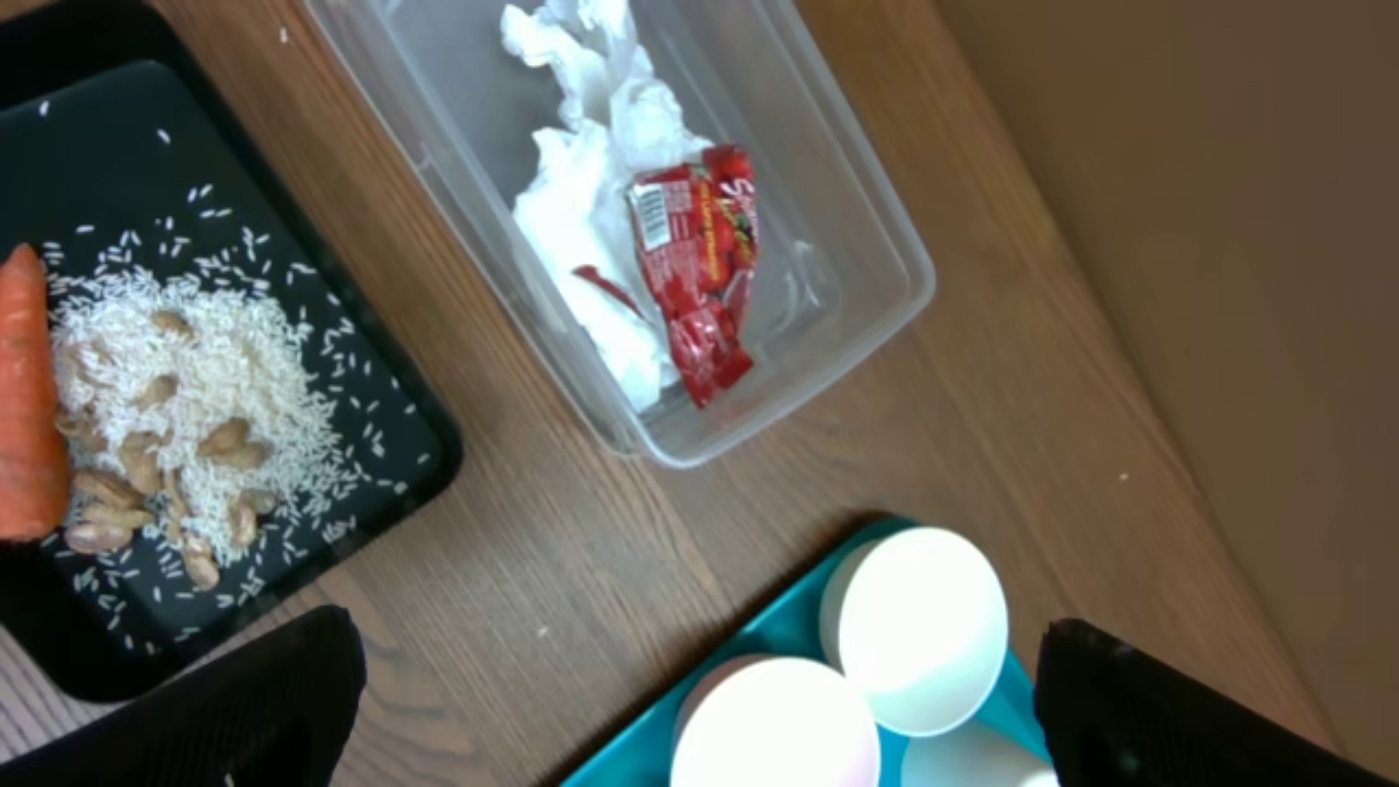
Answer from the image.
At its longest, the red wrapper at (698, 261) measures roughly 0.126 meters.
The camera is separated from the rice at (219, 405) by 0.332 meters.
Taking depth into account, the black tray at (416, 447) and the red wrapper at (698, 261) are 0.180 meters apart.
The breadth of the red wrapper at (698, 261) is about 0.059 meters.
